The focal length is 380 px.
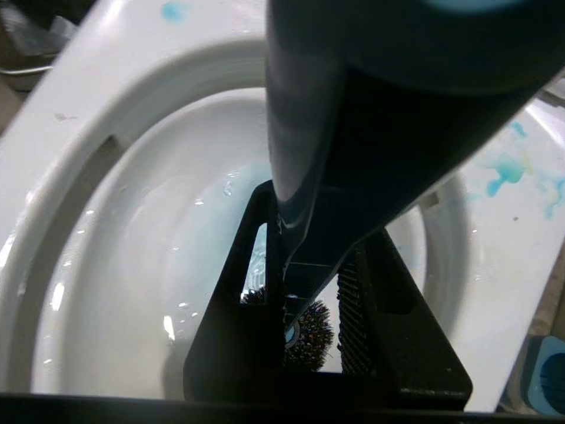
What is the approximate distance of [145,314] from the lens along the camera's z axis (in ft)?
1.105

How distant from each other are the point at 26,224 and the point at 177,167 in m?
0.145

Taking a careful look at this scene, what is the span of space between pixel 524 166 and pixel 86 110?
0.318 m

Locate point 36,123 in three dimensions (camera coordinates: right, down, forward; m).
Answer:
(-0.157, -0.057, 0.235)

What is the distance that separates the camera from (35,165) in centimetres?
22.9

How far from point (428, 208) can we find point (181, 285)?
24.0 cm

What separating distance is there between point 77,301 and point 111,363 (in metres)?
0.059

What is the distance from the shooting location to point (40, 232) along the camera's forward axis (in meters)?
0.240

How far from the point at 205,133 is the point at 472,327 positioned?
268 mm

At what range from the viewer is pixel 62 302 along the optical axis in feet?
0.914

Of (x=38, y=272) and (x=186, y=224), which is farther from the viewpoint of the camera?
(x=186, y=224)

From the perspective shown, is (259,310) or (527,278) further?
(527,278)

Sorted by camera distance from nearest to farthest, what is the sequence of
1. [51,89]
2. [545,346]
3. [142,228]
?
[51,89] < [142,228] < [545,346]

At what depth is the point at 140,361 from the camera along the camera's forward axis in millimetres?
319

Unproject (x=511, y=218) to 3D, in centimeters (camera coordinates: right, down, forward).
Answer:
(16.6, 0.5, 27.7)

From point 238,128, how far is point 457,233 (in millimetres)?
214

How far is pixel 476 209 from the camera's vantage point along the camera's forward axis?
0.275m

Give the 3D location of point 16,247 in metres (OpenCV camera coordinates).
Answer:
(-0.162, 0.022, 0.223)

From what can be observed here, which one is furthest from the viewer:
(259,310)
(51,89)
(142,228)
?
(142,228)

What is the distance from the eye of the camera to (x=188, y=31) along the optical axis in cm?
27.3

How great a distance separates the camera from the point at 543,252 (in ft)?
0.899

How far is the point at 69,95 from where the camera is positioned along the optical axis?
0.244m

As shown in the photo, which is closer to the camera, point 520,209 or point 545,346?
point 520,209
